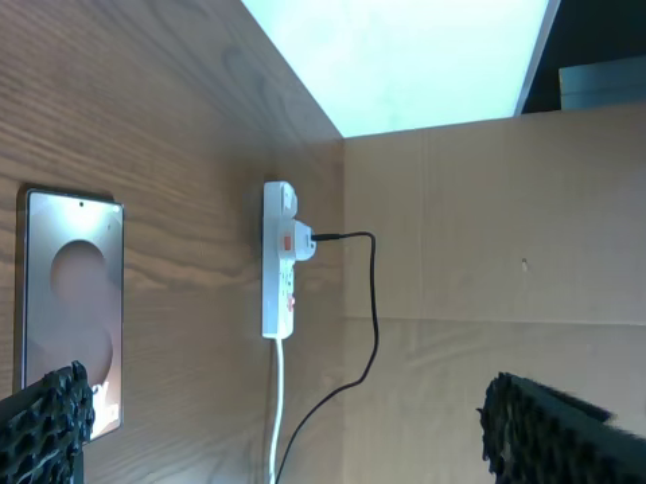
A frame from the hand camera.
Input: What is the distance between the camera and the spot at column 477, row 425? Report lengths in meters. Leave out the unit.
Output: 0.893
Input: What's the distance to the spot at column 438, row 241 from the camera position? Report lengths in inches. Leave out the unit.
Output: 37.1
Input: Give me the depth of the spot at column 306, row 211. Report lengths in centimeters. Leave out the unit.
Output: 74.4
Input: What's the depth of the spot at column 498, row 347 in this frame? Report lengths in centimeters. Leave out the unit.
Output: 89.6
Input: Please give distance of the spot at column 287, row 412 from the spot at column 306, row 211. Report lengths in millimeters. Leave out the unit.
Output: 320
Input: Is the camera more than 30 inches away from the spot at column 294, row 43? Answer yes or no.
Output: no
